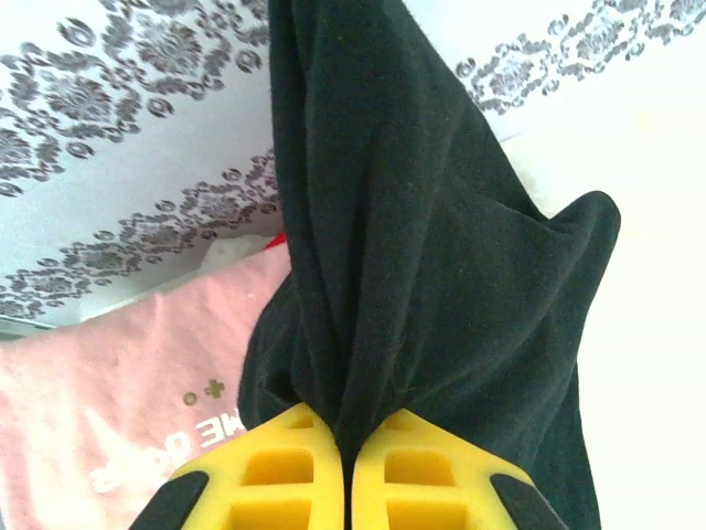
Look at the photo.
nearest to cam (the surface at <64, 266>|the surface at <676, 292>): surface at <676, 292>
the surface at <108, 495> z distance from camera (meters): 0.231
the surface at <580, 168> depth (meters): 0.335
